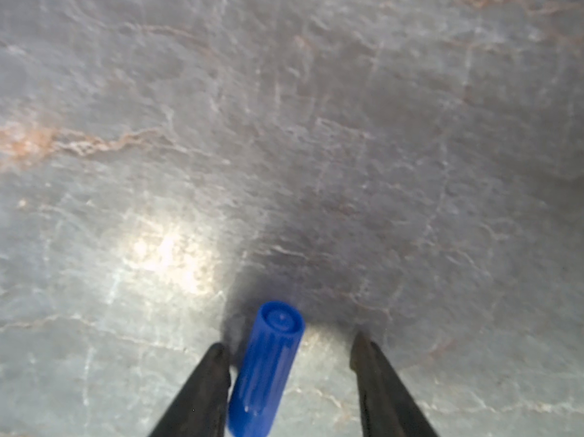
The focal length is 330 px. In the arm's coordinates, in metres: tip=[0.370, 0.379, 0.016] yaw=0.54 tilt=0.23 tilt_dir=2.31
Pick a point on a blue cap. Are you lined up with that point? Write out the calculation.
Blue cap: pixel (264, 374)
Going straight down, the gripper lands at: (289, 361)
Gap right in the picture ≈ -0.006 m
Gap up in the picture ≈ 0.002 m
Picture right, in the arm's axes = (cos(yaw), sin(yaw)) = (cos(0.54), sin(0.54)) = (0.858, 0.514)
Picture up, in the arm's axes = (-sin(yaw), cos(yaw)) = (-0.514, 0.858)
Move = gap right * picture right + gap up * picture up = -0.006 * (0.858, 0.514) + 0.002 * (-0.514, 0.858) = (-0.006, -0.001) m
Goal = tip + move = (0.370, 0.379) + (-0.006, -0.001) = (0.364, 0.378) m
Length of the move = sqrt((-0.006)^2 + (-0.001)^2) = 0.006 m
Lined up (within 0.02 m)? 0.006 < 0.02, so yes
